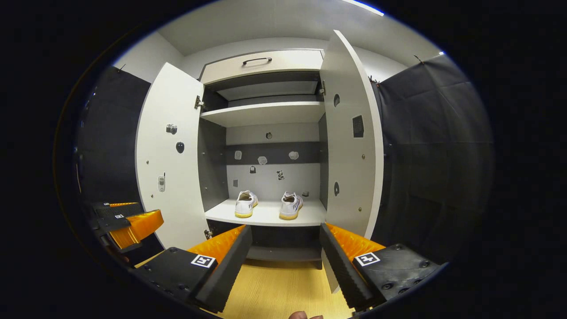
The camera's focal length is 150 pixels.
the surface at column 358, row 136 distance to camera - 8 in
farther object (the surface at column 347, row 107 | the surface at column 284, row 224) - the surface at column 284, row 224
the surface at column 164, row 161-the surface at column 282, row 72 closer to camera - the surface at column 164, row 161
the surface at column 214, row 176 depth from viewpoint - 23 in
